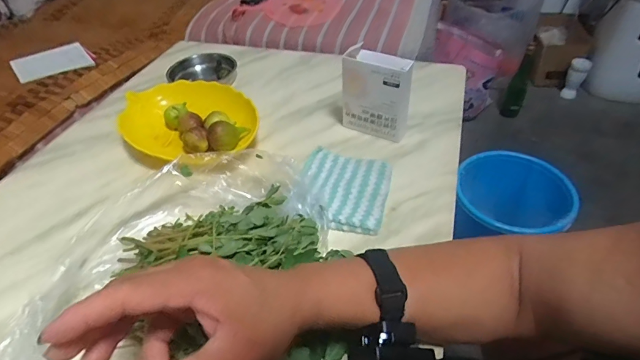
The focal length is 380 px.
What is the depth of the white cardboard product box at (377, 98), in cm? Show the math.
Opposite edges: (362, 42), (362, 133)
Real size ≈ 13.2 cm
Apparent size = 133 - 42 = 91 px
Depth = focal length × real size / apparent size = 380 × 13.2 / 91 = 55.1 cm
